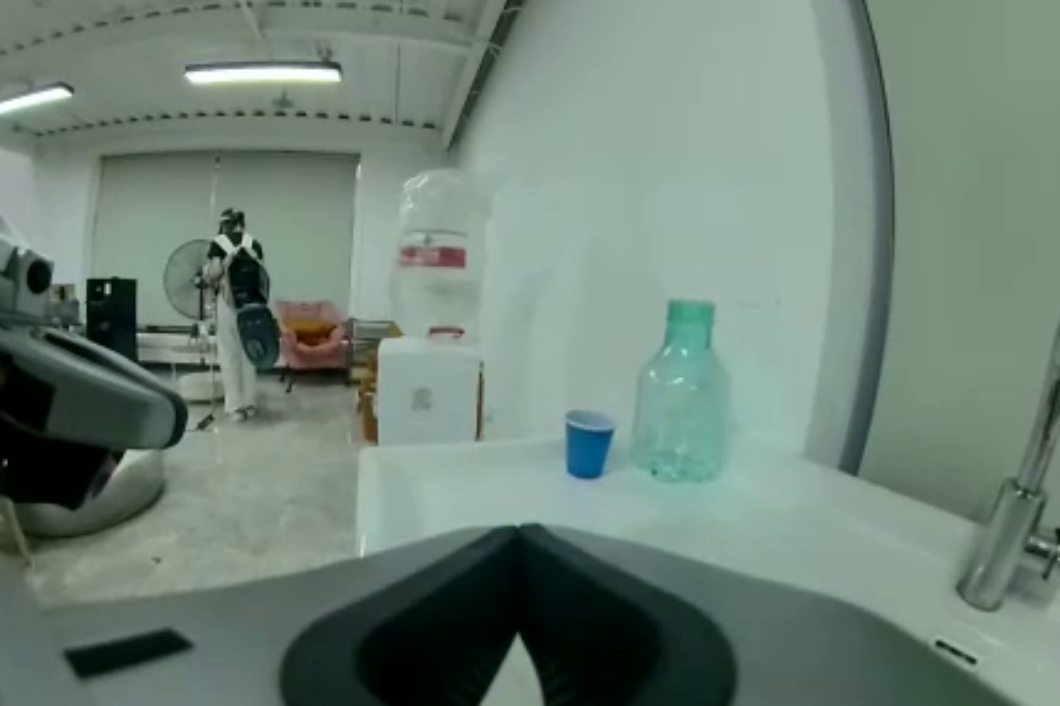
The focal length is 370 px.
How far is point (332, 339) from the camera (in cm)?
357.6
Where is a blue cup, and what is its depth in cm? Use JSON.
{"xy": [589, 430], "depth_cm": 45.3}
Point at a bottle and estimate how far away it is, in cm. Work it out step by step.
Position in the image: (683, 391)
Opposite edges: (638, 387), (727, 395)
Apparent span = √((727 - 638)² + (395 - 387)²) = 89 px
Actual span ≈ 11.6 cm
Depth = focal length × actual span / apparent span = 370 × 11.6 / 89 = 48.2 cm
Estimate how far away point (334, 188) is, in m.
3.737
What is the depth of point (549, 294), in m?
1.256
